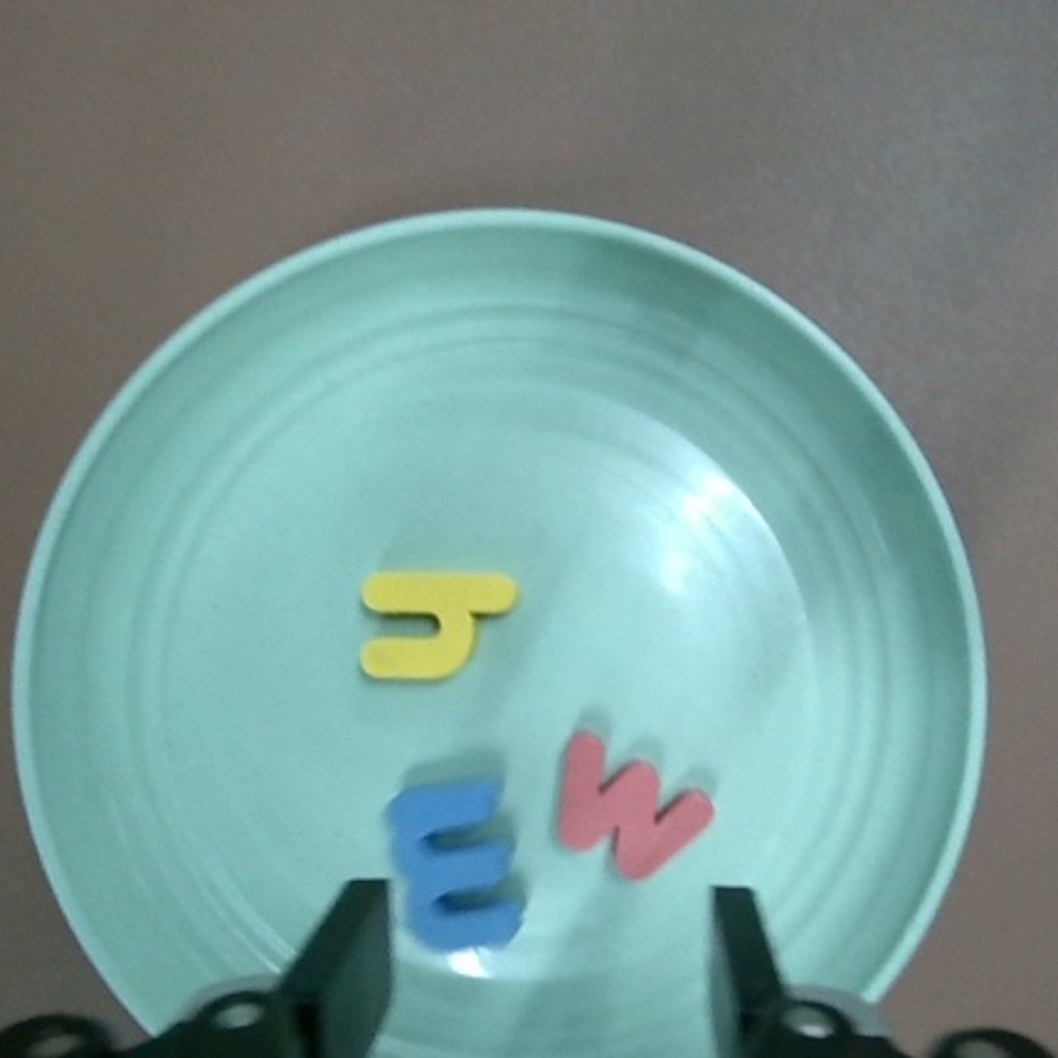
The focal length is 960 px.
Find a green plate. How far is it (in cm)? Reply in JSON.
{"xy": [800, 565], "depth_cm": 21.9}
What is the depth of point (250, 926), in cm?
21.2
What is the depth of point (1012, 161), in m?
0.227
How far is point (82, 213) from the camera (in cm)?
22.0
